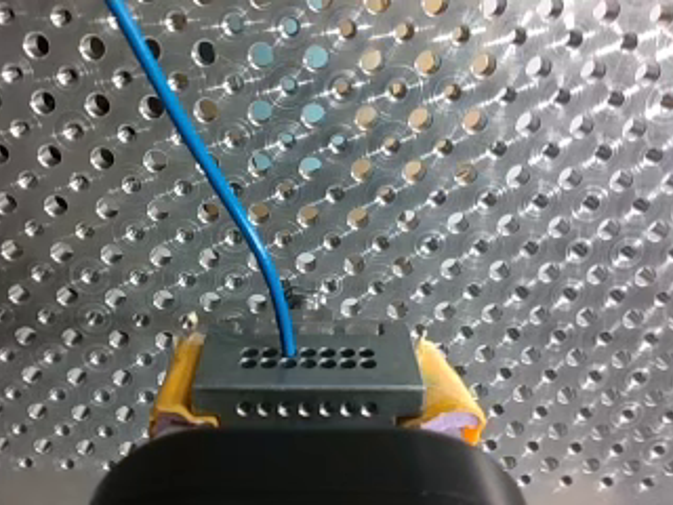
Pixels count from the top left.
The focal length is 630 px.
sensor-to-connector at [308, 373] distance: 4.4 inches
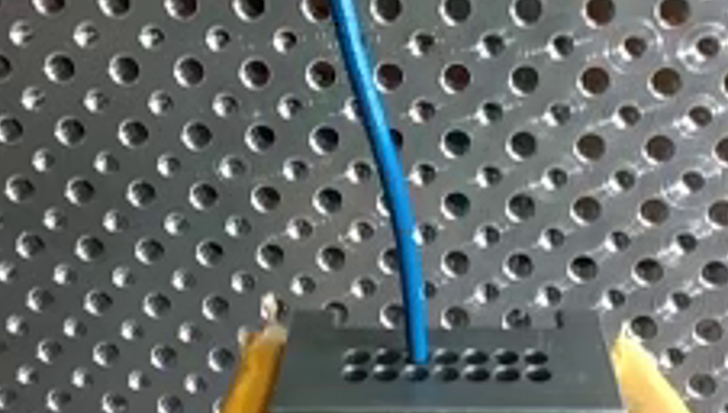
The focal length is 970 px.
sensor-to-connector at [446, 382] distance: 4.4 inches
